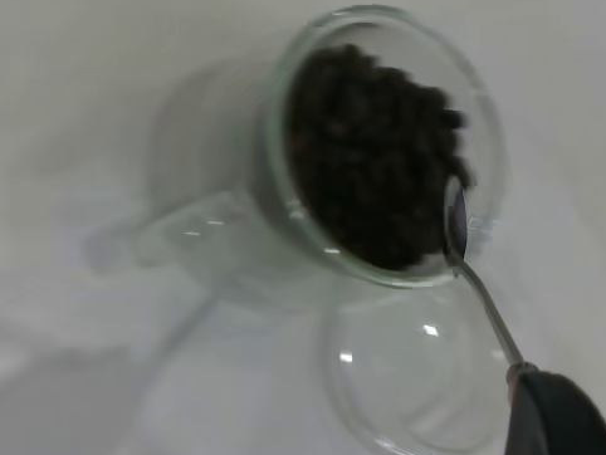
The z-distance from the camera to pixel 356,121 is 24.6 cm.
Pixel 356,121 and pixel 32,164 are 11.4 cm apart.
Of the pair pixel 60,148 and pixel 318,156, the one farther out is pixel 60,148.
